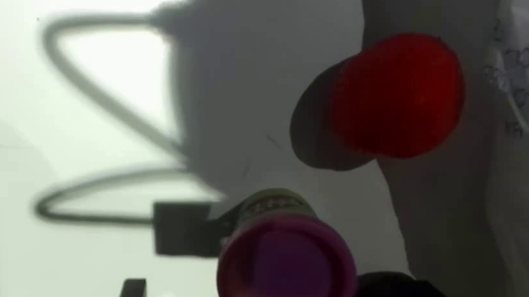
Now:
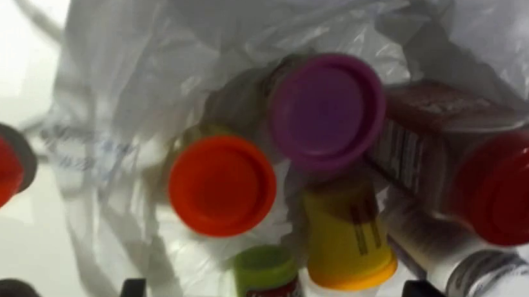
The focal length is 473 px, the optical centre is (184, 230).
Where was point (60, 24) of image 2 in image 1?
out of view
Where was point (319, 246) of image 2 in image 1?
out of view
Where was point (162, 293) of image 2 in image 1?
out of view
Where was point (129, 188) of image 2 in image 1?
out of view
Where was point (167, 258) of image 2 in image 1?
out of view
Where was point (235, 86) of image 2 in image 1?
out of view
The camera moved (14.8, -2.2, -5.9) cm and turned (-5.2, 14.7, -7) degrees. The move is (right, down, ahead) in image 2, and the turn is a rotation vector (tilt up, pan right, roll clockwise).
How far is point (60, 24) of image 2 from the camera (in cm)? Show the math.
Same point in image 1: out of view, so can't triangulate
Estimated depth ≈ 23.5 cm
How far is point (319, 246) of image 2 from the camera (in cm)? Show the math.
Same point in image 1: out of view, so can't triangulate
Estimated depth ≈ 25.8 cm
